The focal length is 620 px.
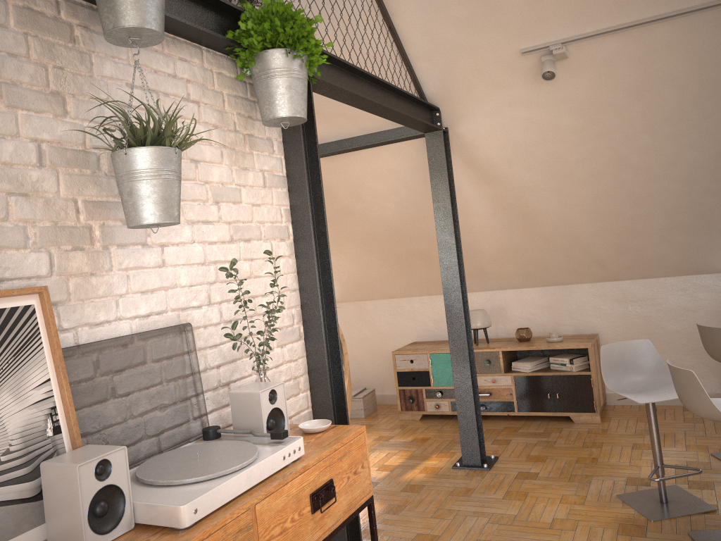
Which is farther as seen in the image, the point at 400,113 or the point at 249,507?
the point at 400,113

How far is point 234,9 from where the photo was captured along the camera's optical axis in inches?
91.2

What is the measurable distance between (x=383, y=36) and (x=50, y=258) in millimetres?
2879

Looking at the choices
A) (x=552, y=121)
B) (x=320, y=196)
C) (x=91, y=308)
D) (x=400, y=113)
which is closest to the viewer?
(x=91, y=308)

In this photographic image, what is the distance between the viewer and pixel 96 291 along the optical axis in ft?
5.69

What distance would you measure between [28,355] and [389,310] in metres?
5.10

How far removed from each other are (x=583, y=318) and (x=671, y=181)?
1614 millimetres

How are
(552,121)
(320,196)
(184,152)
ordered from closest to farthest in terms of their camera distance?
(184,152)
(320,196)
(552,121)

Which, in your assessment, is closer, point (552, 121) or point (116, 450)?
point (116, 450)

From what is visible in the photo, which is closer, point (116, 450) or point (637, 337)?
point (116, 450)

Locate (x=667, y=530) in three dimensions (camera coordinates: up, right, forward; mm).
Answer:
(-1432, 1532, 3116)

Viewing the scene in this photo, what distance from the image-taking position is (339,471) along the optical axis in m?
1.90

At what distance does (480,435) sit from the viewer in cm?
441

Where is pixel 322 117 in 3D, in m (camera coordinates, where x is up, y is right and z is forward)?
(0.94, -0.28, 4.62)

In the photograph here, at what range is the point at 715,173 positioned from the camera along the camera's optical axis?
431cm

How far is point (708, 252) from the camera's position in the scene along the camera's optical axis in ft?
16.2

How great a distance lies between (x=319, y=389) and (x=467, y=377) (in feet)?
6.37

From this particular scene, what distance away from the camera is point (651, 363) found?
3.62m

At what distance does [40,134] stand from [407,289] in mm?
4839

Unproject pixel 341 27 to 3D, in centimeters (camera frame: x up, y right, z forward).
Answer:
(138, -12, 398)

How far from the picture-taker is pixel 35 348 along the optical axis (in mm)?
1489

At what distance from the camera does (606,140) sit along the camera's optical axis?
4271 mm

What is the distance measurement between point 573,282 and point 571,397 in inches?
41.6
